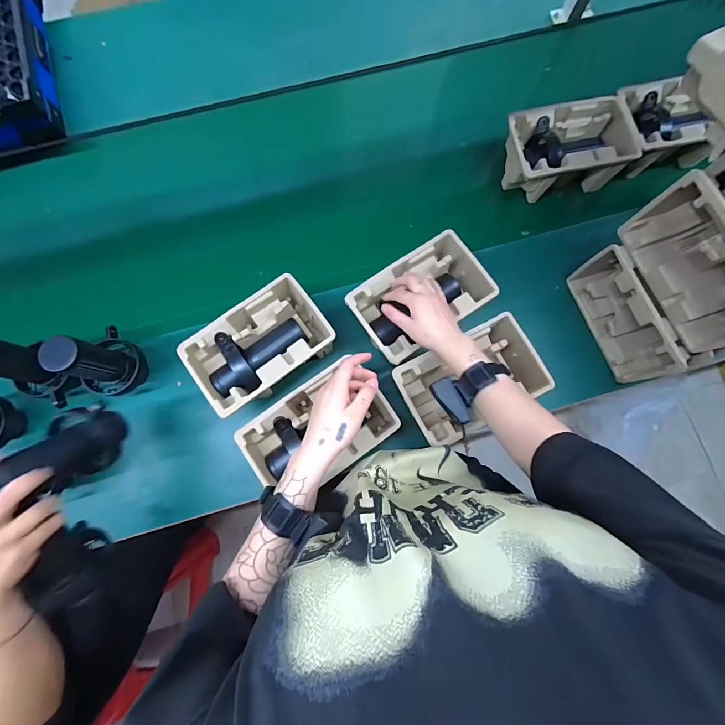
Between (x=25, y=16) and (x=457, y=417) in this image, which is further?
(x=25, y=16)

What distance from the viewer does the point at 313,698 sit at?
0.173 meters

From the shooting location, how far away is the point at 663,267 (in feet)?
1.722

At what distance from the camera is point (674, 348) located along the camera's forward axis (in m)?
0.532

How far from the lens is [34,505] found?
0.407 metres

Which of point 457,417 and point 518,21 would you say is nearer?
point 457,417

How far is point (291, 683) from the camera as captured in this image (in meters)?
0.184

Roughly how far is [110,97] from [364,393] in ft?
3.047

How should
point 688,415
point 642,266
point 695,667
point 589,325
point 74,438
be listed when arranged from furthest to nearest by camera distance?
1. point 688,415
2. point 589,325
3. point 642,266
4. point 74,438
5. point 695,667

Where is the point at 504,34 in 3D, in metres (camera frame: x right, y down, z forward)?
(0.341, -0.788, 0.834)

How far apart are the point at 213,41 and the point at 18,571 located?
3.397 ft

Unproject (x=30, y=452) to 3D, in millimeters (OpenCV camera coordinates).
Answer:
(-399, 108, 418)

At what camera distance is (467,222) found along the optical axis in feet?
2.761

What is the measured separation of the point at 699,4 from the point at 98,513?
167.7 cm

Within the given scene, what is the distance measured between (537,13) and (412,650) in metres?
1.251

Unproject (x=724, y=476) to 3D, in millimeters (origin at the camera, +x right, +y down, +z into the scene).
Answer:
(1400, 442, 1345)

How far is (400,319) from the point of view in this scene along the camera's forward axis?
54.0 cm

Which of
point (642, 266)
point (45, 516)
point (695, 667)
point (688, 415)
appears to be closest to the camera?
point (695, 667)

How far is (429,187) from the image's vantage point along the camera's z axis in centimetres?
86.2

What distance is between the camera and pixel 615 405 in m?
1.226

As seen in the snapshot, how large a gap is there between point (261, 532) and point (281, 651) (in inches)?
7.33

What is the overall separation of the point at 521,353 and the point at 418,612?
1.586ft

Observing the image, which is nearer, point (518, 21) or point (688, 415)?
point (518, 21)
